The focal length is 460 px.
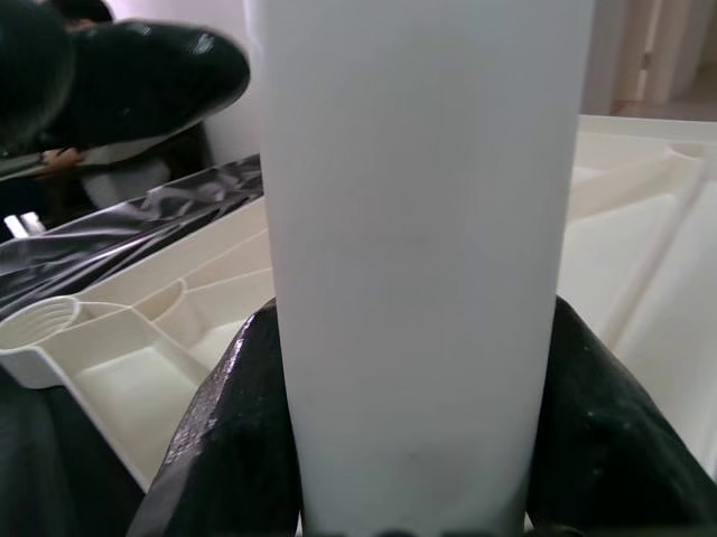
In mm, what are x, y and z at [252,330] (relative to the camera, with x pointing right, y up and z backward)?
(-16, -10, -69)

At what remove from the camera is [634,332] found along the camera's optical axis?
0.573 feet

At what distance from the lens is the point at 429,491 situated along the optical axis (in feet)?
0.19

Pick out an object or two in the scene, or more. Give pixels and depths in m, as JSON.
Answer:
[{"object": "leg", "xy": [420, 257], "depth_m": 0.052}]

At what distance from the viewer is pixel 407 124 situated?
0.05 meters

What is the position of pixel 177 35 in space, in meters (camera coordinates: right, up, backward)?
(-0.041, 0.052, -0.101)

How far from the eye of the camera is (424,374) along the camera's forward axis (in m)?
0.05

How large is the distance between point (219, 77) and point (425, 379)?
0.09 m

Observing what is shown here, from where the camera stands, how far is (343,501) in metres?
0.06

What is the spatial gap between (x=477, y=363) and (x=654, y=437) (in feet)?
0.08

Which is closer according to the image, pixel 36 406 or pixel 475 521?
pixel 475 521

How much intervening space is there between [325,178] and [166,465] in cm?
4.0

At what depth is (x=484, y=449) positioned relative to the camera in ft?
0.19

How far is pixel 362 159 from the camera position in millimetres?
51

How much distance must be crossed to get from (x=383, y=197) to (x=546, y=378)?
3.3cm

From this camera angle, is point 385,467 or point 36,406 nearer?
point 385,467

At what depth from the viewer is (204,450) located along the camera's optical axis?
5.4 centimetres
